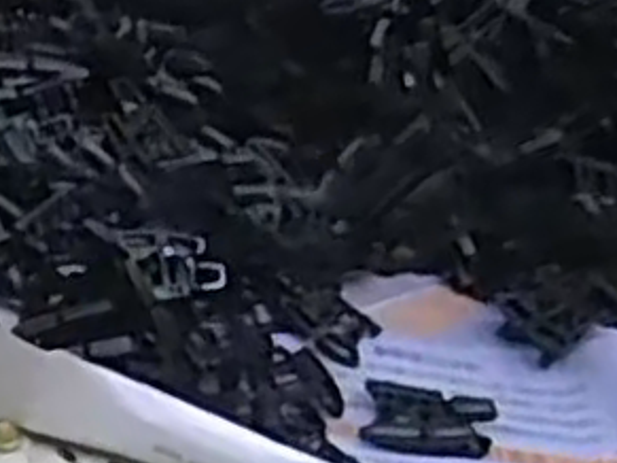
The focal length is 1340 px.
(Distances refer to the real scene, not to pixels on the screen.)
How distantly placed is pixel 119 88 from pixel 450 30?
0.15 meters

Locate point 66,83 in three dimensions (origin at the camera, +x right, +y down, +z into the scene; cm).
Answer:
(-9.4, -5.8, 52.1)

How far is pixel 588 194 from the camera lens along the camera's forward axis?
56.9 cm

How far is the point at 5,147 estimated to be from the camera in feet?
1.59

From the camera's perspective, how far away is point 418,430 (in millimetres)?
473

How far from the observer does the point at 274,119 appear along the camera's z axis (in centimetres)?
57.6

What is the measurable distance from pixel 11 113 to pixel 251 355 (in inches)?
5.15

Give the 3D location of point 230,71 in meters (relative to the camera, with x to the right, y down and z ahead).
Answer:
(-0.033, -0.066, 0.562)

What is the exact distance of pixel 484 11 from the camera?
0.59m

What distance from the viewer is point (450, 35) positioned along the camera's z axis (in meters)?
0.59

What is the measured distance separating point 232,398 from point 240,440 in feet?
0.12

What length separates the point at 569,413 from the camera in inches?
20.05

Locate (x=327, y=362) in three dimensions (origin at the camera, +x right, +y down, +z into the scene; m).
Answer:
(0.006, 0.048, 0.502)

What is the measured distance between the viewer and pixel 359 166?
0.56 metres

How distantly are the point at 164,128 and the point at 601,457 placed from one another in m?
0.21

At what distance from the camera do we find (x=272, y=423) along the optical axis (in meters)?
0.45
